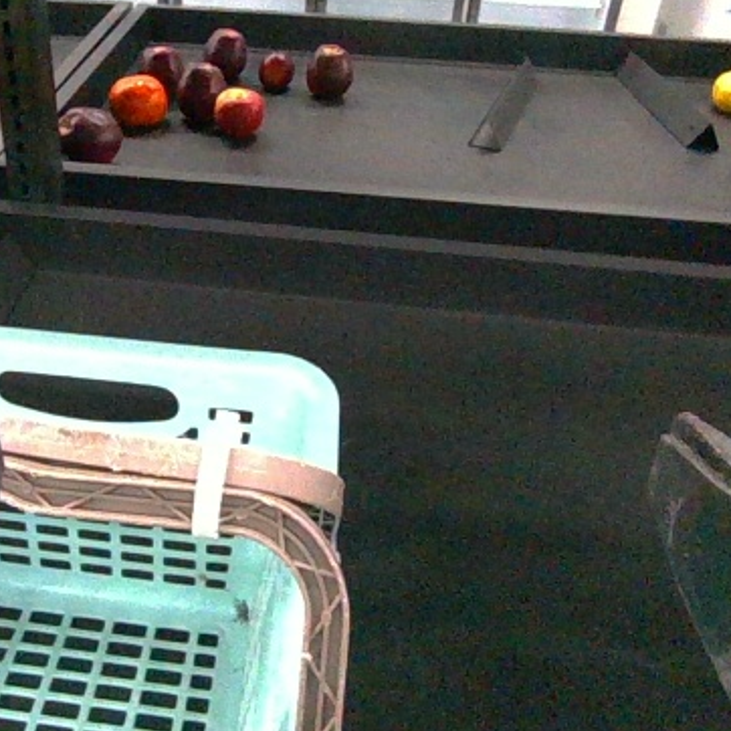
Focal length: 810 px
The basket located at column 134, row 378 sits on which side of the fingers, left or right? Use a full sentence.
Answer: Compared with the jaws, the basket located at column 134, row 378 is off to the left.
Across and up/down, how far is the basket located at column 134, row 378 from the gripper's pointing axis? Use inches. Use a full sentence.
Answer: The alignment correction needed for the basket located at column 134, row 378 in the gripper frame is 2.9 inches to the left and 8.4 inches down.
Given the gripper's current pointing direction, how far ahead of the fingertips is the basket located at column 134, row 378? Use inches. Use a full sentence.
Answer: The forward distance from the fingertips along the approach axis to the basket located at column 134, row 378 is 11.2 inches.
